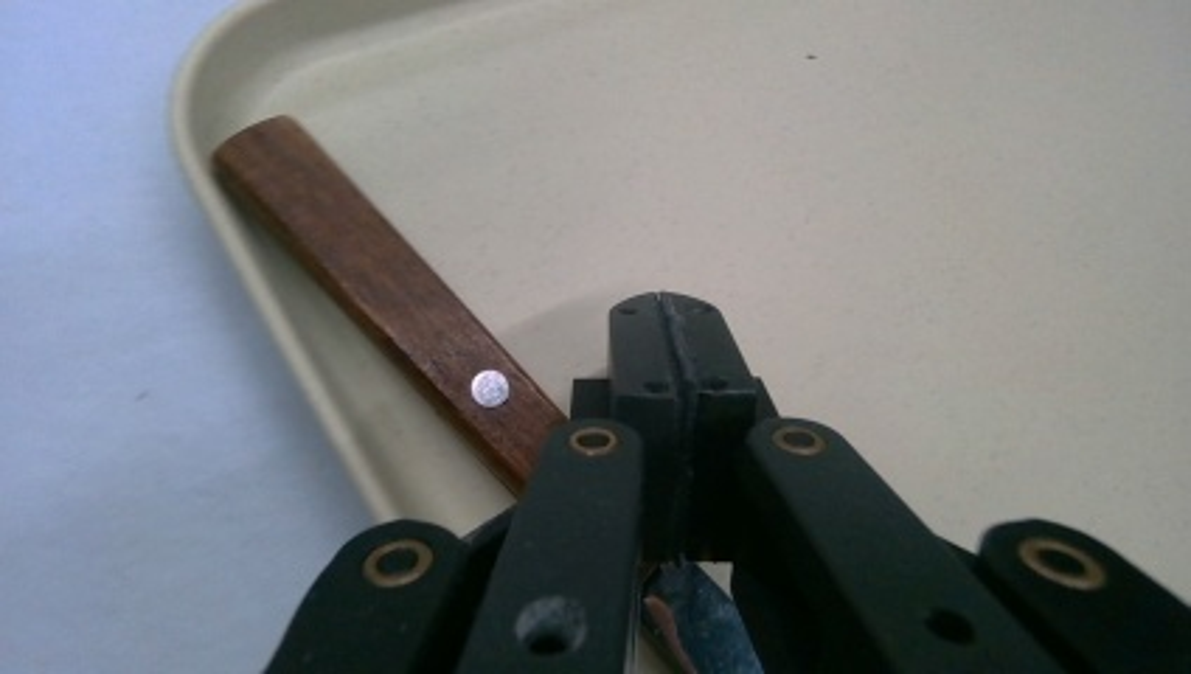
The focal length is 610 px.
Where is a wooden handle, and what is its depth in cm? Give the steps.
Location: (279, 175)
Endpoints: (361, 326), (427, 265)
Apparent size = √((427 − 361)² + (326 − 265)²) = 90 px
Actual size ≈ 1.5 cm
Depth = focal length × actual size ÷ apparent size = 610 × 1.5 ÷ 90 = 10.2 cm
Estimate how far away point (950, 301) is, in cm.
14.0
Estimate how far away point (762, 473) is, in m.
0.07
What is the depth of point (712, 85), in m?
0.15
